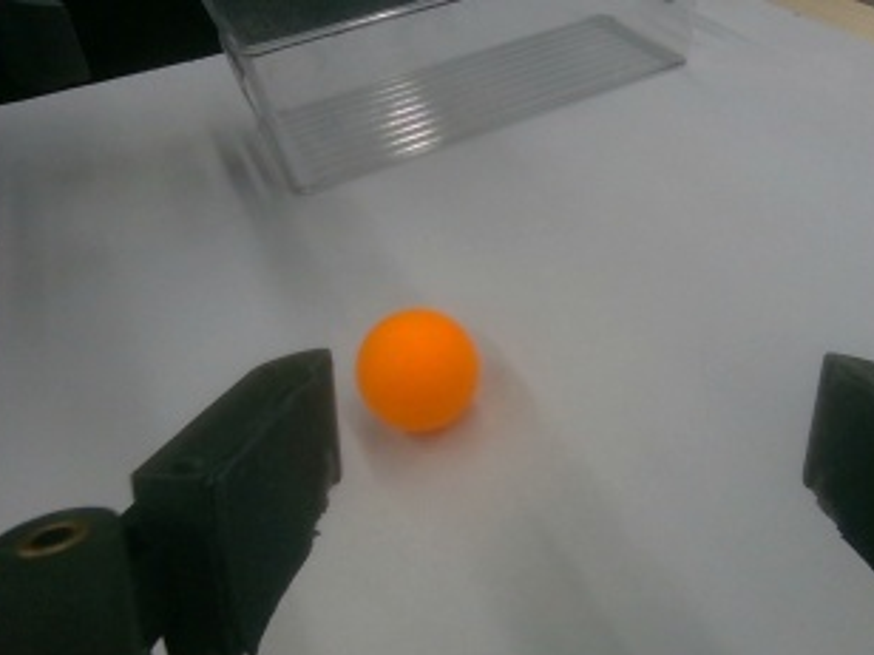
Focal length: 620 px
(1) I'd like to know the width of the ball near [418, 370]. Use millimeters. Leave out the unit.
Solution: 39
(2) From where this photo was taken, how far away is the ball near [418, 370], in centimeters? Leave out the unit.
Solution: 18.8
